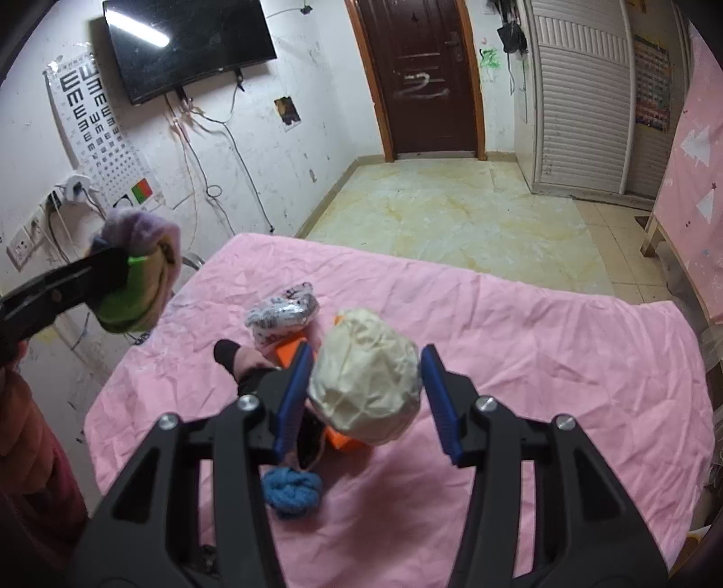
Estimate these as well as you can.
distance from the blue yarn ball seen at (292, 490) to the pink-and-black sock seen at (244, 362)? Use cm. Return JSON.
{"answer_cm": 8.9}
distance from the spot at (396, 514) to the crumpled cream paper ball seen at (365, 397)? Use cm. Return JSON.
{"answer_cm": 9.4}
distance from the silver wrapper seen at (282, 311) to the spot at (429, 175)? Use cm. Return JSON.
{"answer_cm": 212.2}
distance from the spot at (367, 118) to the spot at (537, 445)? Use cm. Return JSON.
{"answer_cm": 258.1}
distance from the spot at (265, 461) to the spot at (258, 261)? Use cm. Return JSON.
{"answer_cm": 28.1}
